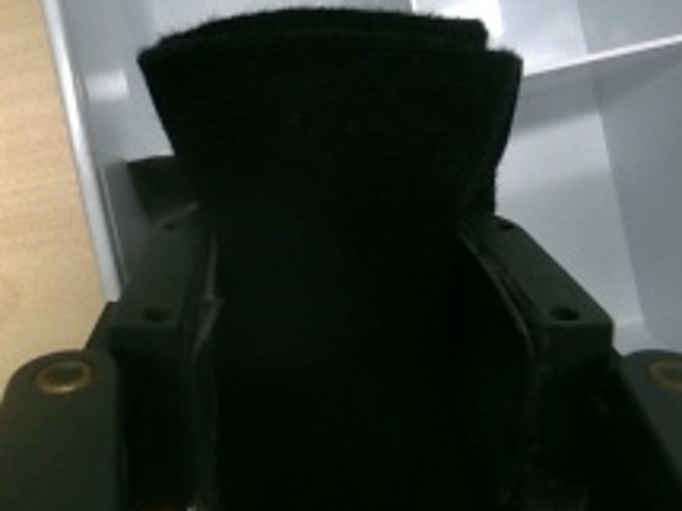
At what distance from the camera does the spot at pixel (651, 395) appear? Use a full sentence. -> The image puts the spot at pixel (651, 395) at a depth of 7.0 cm.
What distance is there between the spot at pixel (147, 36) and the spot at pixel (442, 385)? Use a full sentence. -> The direct distance between the spot at pixel (147, 36) and the spot at pixel (442, 385) works out to 12.1 cm.
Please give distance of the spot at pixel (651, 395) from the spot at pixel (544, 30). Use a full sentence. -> The 3D distance between the spot at pixel (651, 395) and the spot at pixel (544, 30) comes to 14.1 cm.
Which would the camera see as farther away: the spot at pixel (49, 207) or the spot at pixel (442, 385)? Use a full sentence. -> Of the spot at pixel (49, 207) and the spot at pixel (442, 385), the one with the larger depth is the spot at pixel (49, 207).
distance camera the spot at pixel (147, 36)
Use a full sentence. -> The depth of the spot at pixel (147, 36) is 16.9 cm.
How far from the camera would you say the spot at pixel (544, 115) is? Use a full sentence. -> From the viewpoint of this photo, the spot at pixel (544, 115) is 18.8 cm away.
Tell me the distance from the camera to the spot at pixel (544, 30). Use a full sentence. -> The distance between the lens and the spot at pixel (544, 30) is 18.7 cm.
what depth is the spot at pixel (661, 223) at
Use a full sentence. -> The distance between the lens and the spot at pixel (661, 223) is 17.5 cm.
